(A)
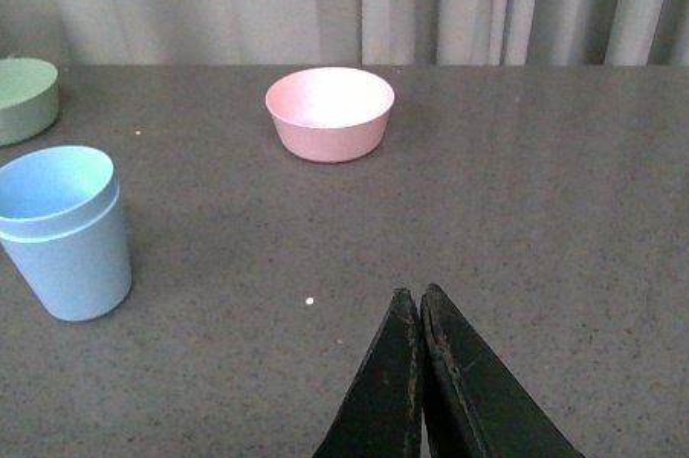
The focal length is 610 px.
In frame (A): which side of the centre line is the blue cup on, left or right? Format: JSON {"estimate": "left"}
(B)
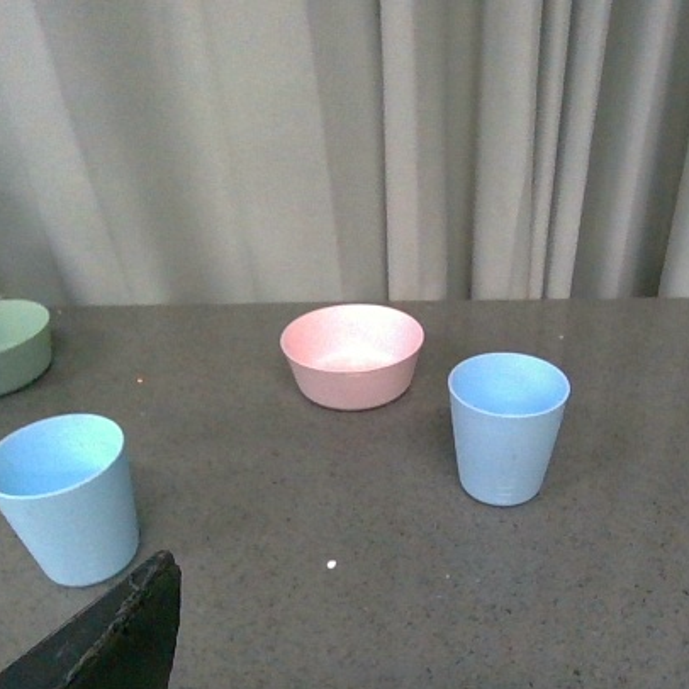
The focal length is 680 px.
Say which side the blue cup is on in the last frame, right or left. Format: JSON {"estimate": "right"}
